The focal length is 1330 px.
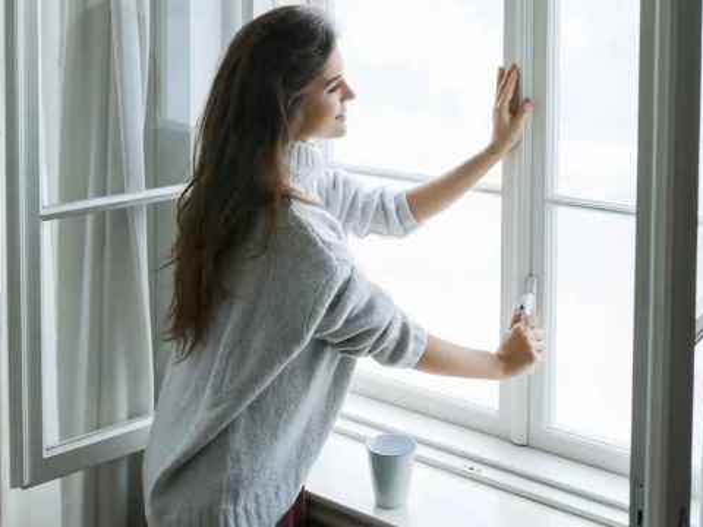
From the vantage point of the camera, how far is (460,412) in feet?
8.24

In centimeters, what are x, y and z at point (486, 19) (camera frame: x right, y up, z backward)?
(24, 43, -233)

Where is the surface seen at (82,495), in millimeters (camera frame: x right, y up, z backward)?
(-491, -425, -2432)

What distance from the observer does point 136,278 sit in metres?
2.30

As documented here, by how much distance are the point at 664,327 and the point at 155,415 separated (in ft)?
3.20

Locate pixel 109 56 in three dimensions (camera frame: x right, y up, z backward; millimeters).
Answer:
(-403, 345, -2212)

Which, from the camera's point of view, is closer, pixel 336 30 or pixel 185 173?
pixel 336 30

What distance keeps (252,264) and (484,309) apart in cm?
69

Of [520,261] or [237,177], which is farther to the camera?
[520,261]

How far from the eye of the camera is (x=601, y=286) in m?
2.24

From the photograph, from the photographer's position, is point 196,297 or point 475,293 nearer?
point 196,297

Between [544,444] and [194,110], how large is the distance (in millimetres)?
861

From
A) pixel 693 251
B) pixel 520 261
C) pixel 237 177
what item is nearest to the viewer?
pixel 693 251

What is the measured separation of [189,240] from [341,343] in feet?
0.90

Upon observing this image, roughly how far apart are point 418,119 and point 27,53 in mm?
787

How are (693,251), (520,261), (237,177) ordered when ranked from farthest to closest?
(520,261) → (237,177) → (693,251)

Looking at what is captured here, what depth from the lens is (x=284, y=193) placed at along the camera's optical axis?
6.26ft

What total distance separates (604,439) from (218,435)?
70cm

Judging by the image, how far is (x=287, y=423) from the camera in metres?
2.01

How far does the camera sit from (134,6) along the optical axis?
2.23 m

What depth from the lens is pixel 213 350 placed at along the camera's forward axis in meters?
2.00

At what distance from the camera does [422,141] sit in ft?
8.20

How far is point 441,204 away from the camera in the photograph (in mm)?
2268
